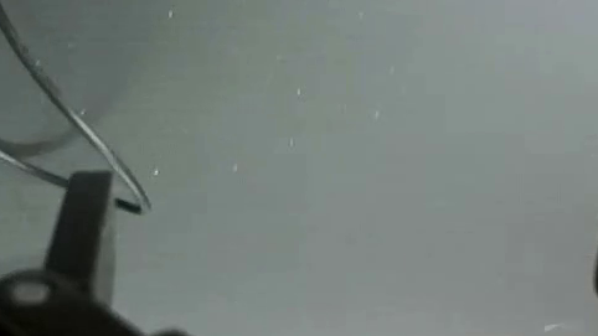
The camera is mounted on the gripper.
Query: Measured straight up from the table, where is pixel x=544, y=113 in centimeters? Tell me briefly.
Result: Its height is 0.0 centimetres.
